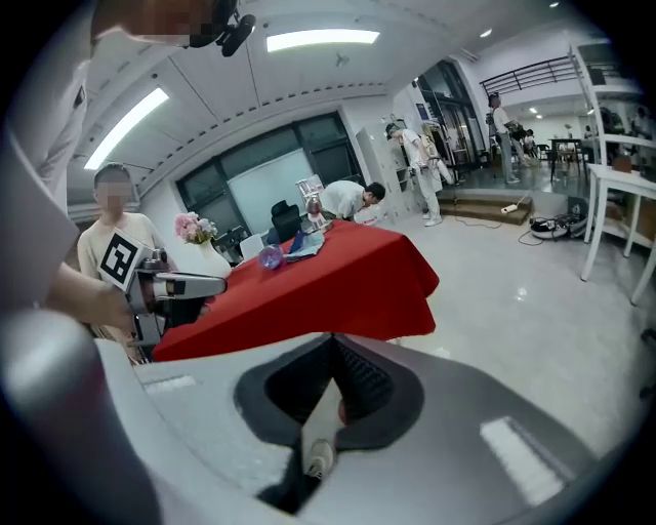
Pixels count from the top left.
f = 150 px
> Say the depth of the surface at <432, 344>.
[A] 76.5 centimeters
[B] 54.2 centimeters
A
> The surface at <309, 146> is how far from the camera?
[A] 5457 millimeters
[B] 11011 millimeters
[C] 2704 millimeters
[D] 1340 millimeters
C
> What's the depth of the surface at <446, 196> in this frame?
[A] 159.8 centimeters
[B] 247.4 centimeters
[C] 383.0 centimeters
B
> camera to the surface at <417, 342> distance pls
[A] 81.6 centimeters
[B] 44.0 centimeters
A
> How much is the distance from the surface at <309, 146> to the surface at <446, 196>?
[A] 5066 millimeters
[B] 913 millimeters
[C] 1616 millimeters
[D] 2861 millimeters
D
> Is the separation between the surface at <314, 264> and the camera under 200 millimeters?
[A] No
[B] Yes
A
